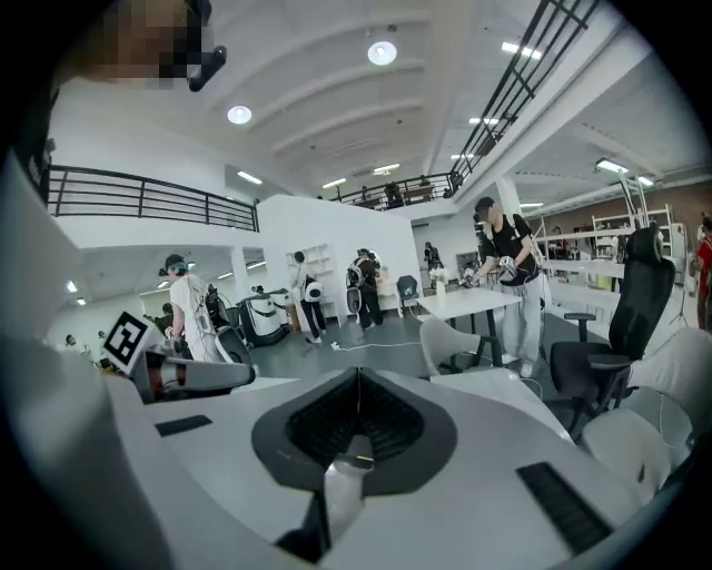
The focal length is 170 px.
what is distance of the spot at pixel (259, 326) to the camera Answer: 3.23m
what is distance of the spot at pixel (403, 282) to the camera Answer: 3.62m
what is distance of the spot at pixel (237, 153) to the camera Answer: 3.73m
what is distance of the spot at pixel (227, 175) to the camera Answer: 4.41m
what is distance of the spot at pixel (261, 149) to the camera Answer: 4.51m
what is distance of the spot at pixel (243, 286) to the camera Answer: 3.72m
